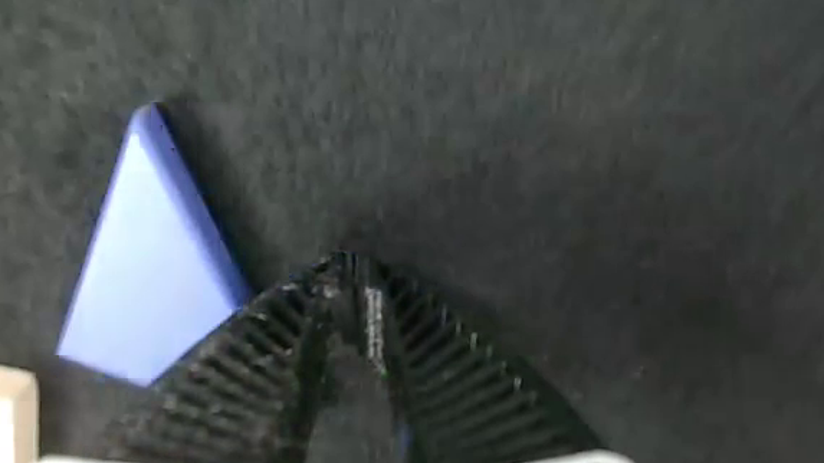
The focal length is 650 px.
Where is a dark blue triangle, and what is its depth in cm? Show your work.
Position in the image: (153, 260)
Endpoints: (95, 227), (241, 275)
Size in pixels = sqrt((241 - 95)^2 + (275 - 227)^2) = 154 px
Actual size: about 2.6 cm
Depth = focal length * actual size / size in pixels = 650 * 2.6 / 154 = 11.0 cm
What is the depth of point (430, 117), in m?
0.107
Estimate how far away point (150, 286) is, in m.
0.116
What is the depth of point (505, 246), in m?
0.115
